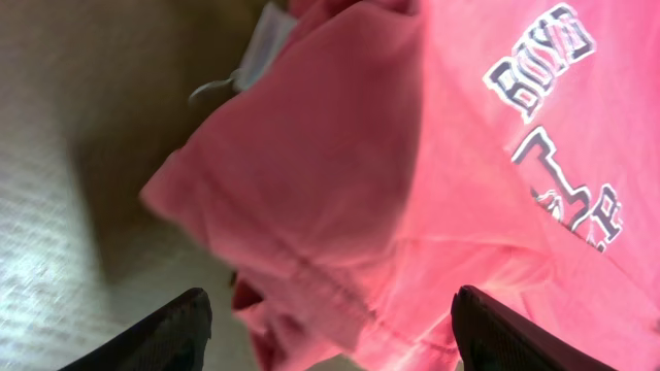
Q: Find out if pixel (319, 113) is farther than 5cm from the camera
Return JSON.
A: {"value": true}
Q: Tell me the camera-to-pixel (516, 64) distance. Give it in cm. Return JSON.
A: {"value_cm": 18.8}
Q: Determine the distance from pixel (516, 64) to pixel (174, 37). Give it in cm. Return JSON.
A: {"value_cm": 17.6}
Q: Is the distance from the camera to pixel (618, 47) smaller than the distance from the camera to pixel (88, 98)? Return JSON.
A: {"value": false}
